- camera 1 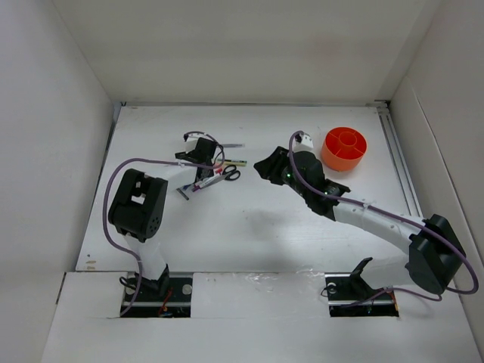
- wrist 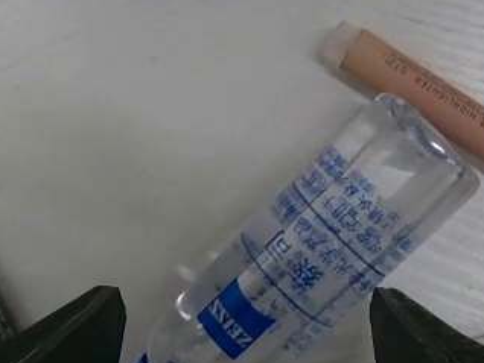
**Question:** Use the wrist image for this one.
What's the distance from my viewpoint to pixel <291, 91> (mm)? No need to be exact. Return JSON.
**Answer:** {"value_mm": 158}

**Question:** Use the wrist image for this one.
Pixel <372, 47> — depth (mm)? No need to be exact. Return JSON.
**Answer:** {"value_mm": 149}

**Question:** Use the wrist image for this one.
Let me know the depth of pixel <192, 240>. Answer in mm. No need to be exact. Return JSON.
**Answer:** {"value_mm": 165}

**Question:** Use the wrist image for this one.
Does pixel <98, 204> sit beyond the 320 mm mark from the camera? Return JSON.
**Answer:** {"value": false}

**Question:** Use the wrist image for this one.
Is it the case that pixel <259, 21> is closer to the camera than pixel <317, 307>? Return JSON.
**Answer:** {"value": false}

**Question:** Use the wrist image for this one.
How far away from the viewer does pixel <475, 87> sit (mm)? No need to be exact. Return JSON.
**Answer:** {"value_mm": 149}

